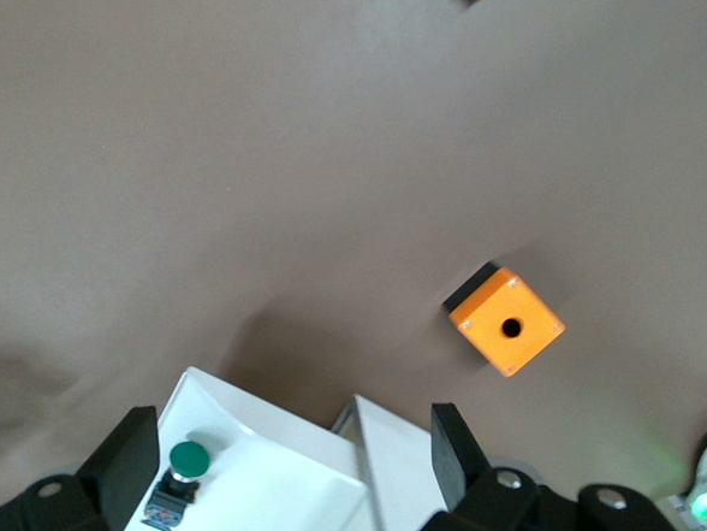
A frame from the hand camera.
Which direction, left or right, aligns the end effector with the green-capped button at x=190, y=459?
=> I'd say left.
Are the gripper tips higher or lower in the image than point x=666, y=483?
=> The gripper tips are higher in the image.
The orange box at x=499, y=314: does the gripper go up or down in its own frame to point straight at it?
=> Shift down.
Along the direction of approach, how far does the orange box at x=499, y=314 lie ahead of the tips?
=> I'd say 27.3 centimeters.
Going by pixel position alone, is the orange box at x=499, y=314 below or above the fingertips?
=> The orange box at x=499, y=314 appears above the fingertips in the image.
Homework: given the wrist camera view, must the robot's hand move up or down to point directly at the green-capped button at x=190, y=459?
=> Down, in its own frame.
